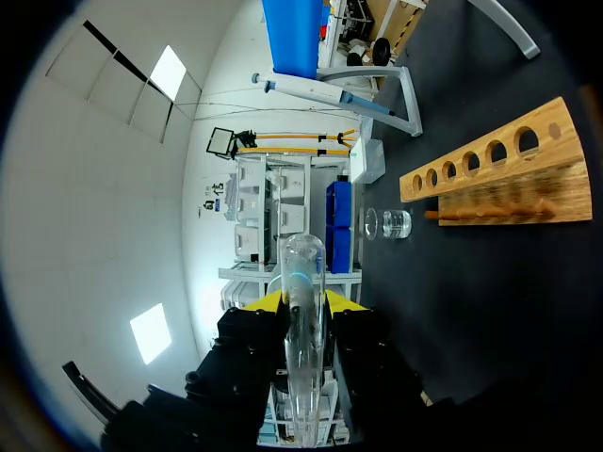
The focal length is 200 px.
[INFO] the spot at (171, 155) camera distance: 2.0 metres
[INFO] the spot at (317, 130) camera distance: 2.3 metres
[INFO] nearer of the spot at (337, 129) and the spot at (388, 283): the spot at (388, 283)
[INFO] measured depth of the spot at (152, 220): 1.7 metres
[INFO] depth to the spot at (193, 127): 2.3 metres
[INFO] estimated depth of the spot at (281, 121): 2.3 metres
